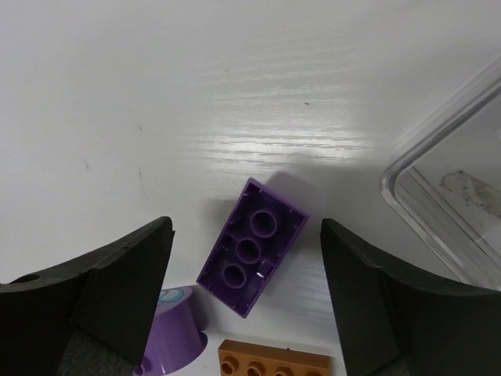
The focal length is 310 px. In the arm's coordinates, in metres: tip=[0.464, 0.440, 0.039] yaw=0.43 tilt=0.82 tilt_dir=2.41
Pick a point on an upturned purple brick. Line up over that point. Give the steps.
Upturned purple brick: at (250, 247)
Where the gripper would land: (245, 225)
Offset right in the picture ≈ 0.004 m
Offset up in the picture ≈ -0.011 m
Picture right, in the arm's axes = (cos(yaw), sin(yaw)) = (cos(0.43), sin(0.43)) = (0.909, 0.417)
Picture up, in the arm's axes = (-sin(yaw), cos(yaw)) = (-0.417, 0.909)
Move = offset right × picture right + offset up × picture up = 0.004 × (0.909, 0.417) + (-0.011) × (-0.417, 0.909) = (0.008, -0.008) m
Goal = tip + move = (0.464, 0.440) + (0.008, -0.008) = (0.472, 0.432) m
Length of the move = √(0.008² + (-0.008)²) = 0.011 m
Lined up before the move (within 0.02 m)? 0.011 < 0.02, so yes
